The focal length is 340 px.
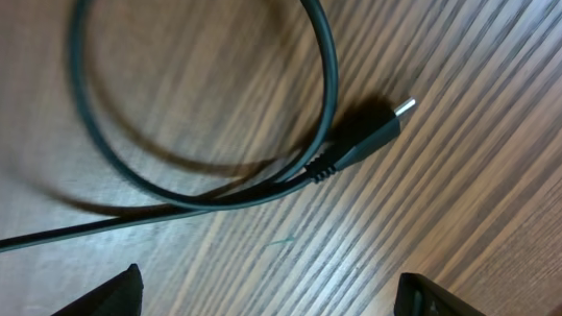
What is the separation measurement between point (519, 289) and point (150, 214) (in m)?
0.216

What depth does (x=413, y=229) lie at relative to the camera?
0.582 feet

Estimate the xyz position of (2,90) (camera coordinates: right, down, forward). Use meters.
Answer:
(-0.117, -0.029, 0.139)

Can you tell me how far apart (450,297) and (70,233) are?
17.4cm

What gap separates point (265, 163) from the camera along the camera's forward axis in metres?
0.158

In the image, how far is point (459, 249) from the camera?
0.607 feet

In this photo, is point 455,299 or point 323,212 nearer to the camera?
point 455,299

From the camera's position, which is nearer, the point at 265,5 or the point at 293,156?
the point at 265,5

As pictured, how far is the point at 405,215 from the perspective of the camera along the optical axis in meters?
0.173

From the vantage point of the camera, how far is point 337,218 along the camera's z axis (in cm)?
17.3

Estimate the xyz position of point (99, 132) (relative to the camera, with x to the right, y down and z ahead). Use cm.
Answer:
(-8.0, -1.1, 14.8)

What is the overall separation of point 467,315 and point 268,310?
0.150 meters

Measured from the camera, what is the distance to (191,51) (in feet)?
0.447

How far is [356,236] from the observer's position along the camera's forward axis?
178mm

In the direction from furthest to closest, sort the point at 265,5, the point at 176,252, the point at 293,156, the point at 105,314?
1. the point at 176,252
2. the point at 293,156
3. the point at 265,5
4. the point at 105,314

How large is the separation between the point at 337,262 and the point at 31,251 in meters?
0.164

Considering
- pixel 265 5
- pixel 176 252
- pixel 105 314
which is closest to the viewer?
pixel 105 314

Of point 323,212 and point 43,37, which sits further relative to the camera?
point 323,212

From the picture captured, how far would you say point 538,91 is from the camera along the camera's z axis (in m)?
0.149

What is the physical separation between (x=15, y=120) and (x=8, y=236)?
0.067 m

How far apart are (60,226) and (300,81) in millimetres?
141

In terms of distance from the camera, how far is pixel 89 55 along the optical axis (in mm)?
135

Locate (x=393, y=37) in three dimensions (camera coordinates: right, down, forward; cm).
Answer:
(4.5, -4.8, 13.7)
